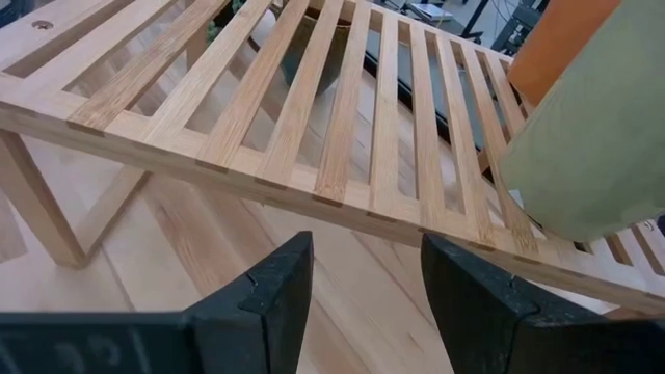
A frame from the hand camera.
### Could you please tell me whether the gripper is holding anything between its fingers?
No, there is nothing held between the gripper's fingers.

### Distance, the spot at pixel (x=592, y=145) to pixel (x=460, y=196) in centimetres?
6.7

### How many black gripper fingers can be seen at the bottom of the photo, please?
There are two black gripper fingers.

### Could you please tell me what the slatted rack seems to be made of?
The slatted rack seems to be made of light-coloured wood.

